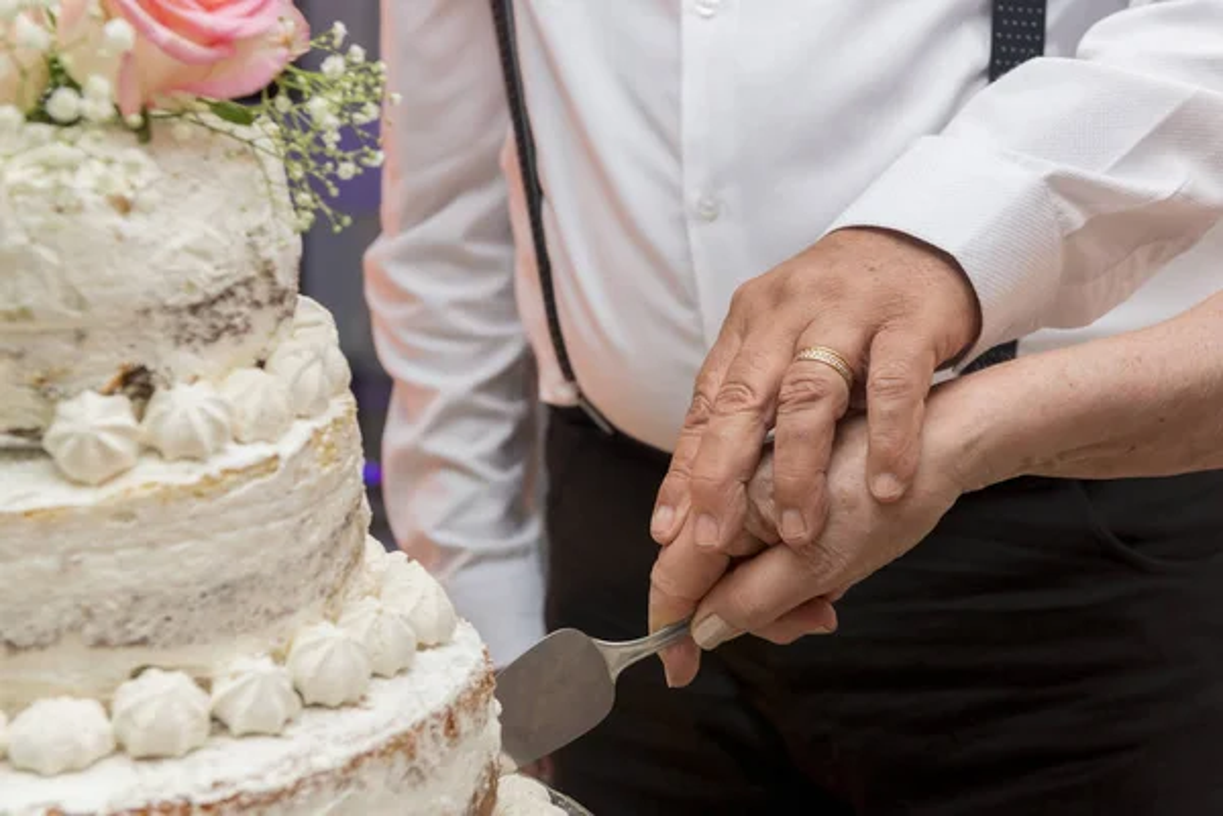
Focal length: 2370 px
> Planning a pinch grasp: is the baby's breath sprig @ 318,123 narrower than the 170 millimeters finger gap? Answer yes or no.
Yes.
> Which object has the greater depth, the baby's breath sprig @ 318,123 or the shirt cuff @ 975,227?
The shirt cuff.
